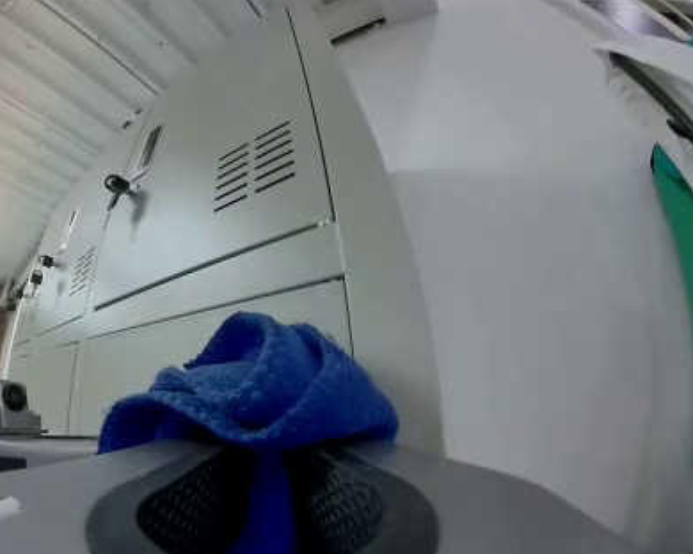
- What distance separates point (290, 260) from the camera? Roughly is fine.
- Close to 13 centimeters.
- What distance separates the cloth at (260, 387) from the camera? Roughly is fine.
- Close to 7 centimeters.
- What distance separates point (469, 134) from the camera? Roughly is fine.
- Close to 67 centimeters.
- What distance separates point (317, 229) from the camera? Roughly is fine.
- Close to 14 centimeters.
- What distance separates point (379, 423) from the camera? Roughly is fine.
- Close to 9 centimeters.
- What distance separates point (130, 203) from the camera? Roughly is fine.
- Close to 24 centimeters.
